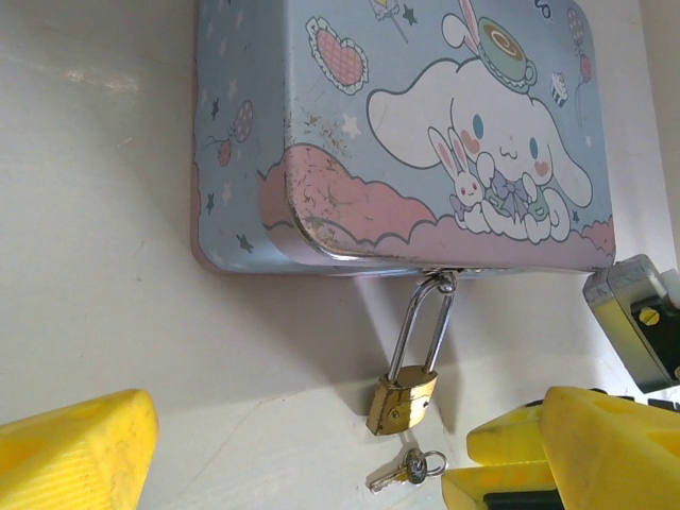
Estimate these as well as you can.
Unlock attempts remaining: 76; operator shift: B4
How far does the spot at pixel (447, 44) lie from the point of view of this shot in centimetres? Digits only.
13.2

The key at (406, 468) and the padlock at (403, 396): distance in centimetres? Digits only.
4.5

Work out which of the padlock at (403, 396) and the spot at pixel (443, 441) is closer to the camera.
padlock at (403, 396)

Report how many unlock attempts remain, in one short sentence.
There are 76 unlock attempts remaining.

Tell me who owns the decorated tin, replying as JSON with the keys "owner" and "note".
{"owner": null, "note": "The photo doesn't show who owns the tin, so I can't tell."}

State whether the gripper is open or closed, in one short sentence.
The gripper is open.

What depth does the camera see the key at (406, 468) at in centimetres? Digits only.
19.6

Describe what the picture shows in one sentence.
A pastel tin with a white long-eared cartoon character on its lid sits on a pale surface with a brass padlock hanging from its front edge and a small key on a ring nearby, while yellow gripper fingers show at the bottom of the view.

